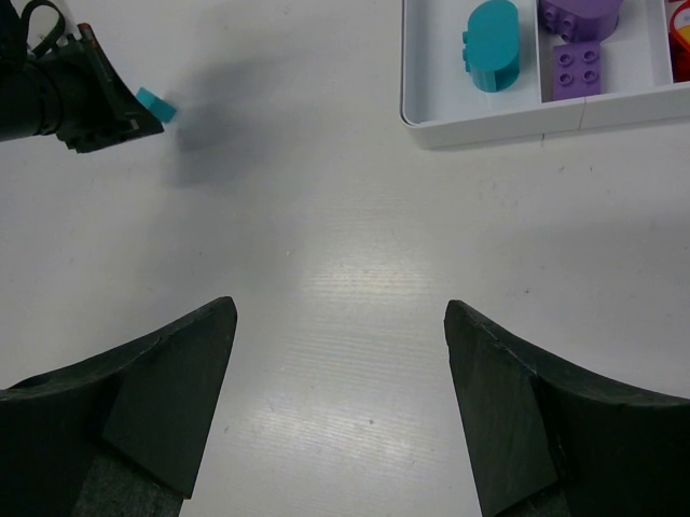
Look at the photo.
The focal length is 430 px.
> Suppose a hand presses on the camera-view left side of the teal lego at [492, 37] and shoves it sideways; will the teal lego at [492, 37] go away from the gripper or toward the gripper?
Away from the gripper
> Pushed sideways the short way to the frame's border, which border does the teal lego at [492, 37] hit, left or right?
Right
